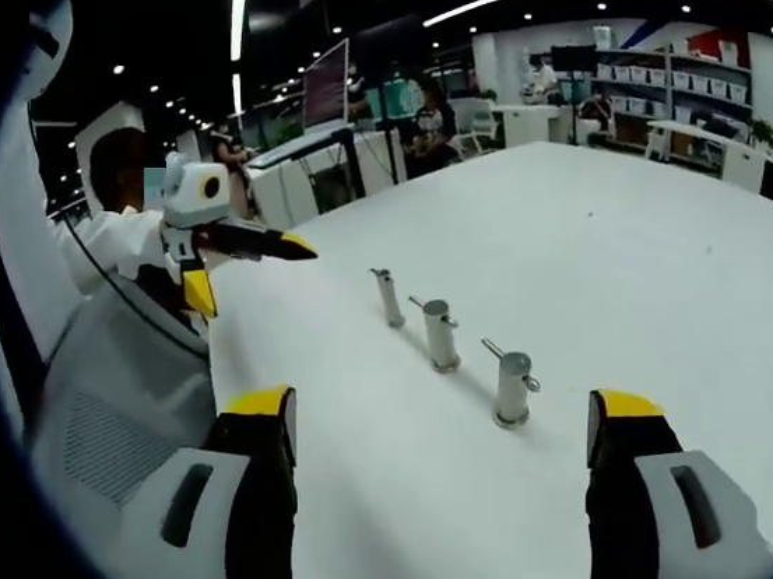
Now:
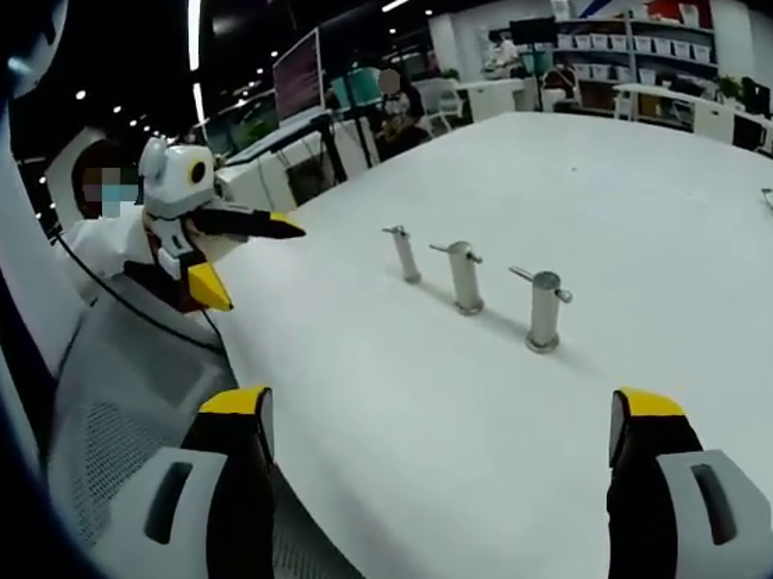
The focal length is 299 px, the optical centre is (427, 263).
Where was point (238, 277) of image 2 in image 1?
[231, 287]
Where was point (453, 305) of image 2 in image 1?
[429, 360]
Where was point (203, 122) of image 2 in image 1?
[239, 113]
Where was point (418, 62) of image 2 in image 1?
[459, 78]
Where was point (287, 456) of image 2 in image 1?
hidden
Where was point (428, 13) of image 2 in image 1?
[472, 30]
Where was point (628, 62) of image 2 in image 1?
[664, 97]
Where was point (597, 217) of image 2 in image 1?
[605, 276]
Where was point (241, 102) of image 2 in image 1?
[279, 98]
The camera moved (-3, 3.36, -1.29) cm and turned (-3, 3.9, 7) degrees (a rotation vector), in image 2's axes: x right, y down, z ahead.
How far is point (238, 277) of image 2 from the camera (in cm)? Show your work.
Same point in image 1: (231, 287)
Lens distortion: too large to triangulate
Estimated depth ≈ 42.4 cm
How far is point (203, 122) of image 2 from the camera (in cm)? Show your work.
Same point in image 1: (239, 113)
Lens distortion: too large to triangulate
Estimated depth ≈ 358.3 cm
